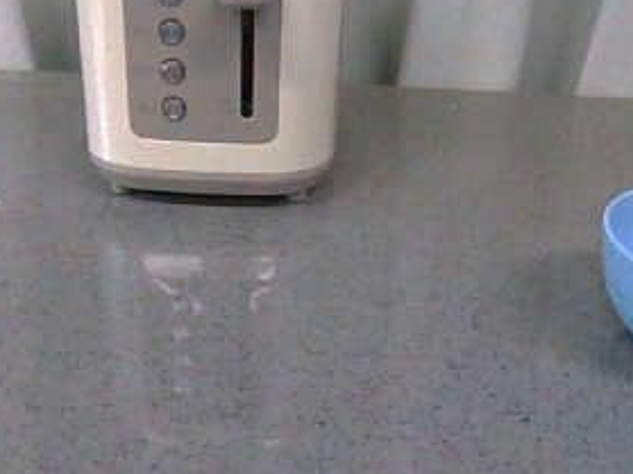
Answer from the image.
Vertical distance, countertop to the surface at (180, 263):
0.0 cm
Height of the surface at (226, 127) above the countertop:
5.6 cm
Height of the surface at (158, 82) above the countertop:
8.0 cm
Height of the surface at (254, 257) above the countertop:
0.0 cm
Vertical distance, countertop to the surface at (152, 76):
8.3 cm
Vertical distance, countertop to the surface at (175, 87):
7.7 cm
